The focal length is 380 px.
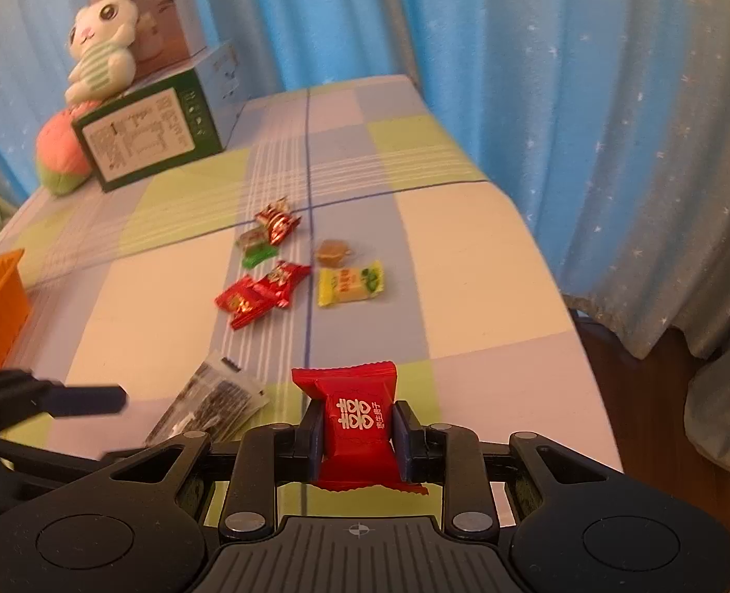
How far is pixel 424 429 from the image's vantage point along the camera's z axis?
0.340 feet

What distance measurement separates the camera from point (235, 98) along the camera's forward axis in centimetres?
54.6

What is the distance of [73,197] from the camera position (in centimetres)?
49.1

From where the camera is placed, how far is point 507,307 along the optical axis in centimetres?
24.3

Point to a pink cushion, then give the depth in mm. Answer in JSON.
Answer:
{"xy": [61, 152], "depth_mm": 434}

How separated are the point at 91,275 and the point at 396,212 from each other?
0.32 meters

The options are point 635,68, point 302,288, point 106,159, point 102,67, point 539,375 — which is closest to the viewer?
point 539,375

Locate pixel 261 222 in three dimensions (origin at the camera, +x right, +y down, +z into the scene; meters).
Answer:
(-0.092, -0.067, 0.334)

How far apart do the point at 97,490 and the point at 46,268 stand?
47.9 centimetres

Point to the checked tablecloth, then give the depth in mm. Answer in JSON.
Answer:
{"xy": [489, 280], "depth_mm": 260}

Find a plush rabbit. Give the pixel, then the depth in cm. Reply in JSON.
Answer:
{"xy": [99, 41], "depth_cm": 34.1}

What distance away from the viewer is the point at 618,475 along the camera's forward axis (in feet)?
0.20

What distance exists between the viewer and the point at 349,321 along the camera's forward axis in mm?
254

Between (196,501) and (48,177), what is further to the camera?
(48,177)

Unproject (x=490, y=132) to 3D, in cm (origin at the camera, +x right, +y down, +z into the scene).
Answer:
(26.1, -34.4, 73.1)

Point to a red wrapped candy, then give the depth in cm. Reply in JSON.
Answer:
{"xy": [353, 388], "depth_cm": 13.8}

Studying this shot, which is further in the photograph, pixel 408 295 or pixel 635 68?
pixel 635 68

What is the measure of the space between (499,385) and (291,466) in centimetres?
15.1

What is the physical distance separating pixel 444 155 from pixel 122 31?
0.45 metres

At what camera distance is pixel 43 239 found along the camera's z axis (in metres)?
0.42

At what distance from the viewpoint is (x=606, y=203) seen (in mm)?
778
